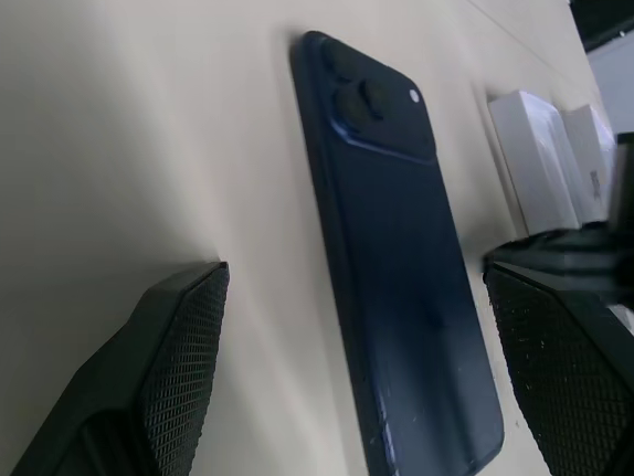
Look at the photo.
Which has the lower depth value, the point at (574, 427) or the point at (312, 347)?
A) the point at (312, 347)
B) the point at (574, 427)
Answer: B)
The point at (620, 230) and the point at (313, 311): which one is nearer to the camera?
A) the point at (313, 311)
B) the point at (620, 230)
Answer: A)
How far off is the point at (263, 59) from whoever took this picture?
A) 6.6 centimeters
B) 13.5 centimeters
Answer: B)
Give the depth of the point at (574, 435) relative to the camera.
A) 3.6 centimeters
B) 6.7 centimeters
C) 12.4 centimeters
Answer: B)
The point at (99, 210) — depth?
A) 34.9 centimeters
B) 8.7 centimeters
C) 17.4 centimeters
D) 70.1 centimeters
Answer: B)
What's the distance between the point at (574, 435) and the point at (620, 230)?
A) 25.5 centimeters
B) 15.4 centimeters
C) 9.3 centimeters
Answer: B)
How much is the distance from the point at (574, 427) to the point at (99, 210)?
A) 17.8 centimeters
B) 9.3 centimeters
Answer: B)
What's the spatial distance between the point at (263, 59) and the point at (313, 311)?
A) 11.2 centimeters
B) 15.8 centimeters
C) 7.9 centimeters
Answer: C)
